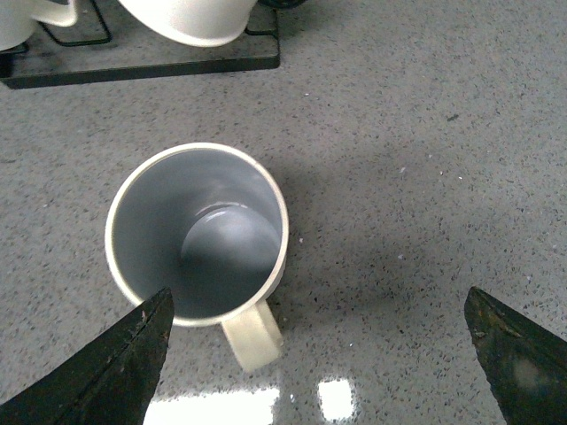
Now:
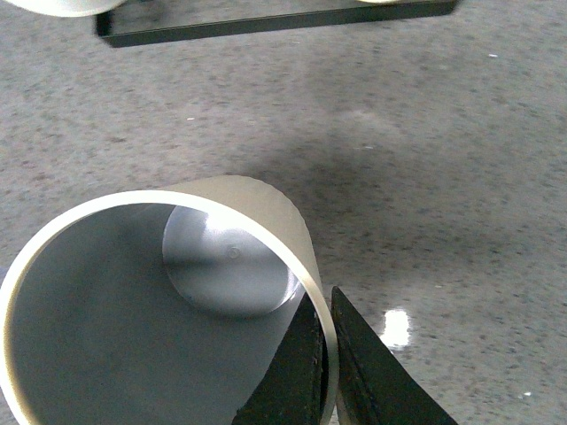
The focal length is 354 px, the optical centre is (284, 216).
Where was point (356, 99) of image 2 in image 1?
[210, 124]
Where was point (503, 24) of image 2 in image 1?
[311, 74]
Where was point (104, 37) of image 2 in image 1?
[2, 79]
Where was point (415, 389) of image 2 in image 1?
on the gripper
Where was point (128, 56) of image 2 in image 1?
[25, 96]
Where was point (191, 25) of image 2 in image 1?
[81, 72]
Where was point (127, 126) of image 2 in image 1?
[18, 149]
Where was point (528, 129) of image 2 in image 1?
[334, 141]
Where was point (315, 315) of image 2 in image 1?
on the gripper
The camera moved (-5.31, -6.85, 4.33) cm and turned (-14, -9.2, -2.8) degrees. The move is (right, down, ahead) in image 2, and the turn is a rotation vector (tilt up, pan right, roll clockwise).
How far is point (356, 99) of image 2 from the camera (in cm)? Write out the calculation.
Match in image 1: (210, 124)
Lens distortion: small
Corrected for the turn = (210, 124) rotated by (14, 9.2, 2.8) degrees = (271, 24)
Parallax in x = 271 - 356 = -85 px
Pixels from centre = 271 - 284 = -13 px
Depth = (focal length × move right - pixels from centre × move ahead) / parallax = (354 × (-5.31) - (-13) × 4.33) / (-85) = (-1879.74 - (-56.29)) / (-85) = -1823.45 / (-85) = 21.5 cm
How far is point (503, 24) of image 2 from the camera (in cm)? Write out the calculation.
Match in image 1: (311, 74)
Lens distortion: small
Corrected for the turn = (311, 74) rotated by (14, 9.2, 2.8) degrees = (389, -43)
Parallax in x = 389 - 503 = -114 px
Pixels from centre = 389 - 284 = 105 px
Depth = (focal length × move right - pixels from centre × move ahead) / parallax = (354 × (-5.31) - 105 × 4.33) / (-114) = (-1879.74 - 454.65) / (-114) = -2334.39 / (-114) = 20.5 cm
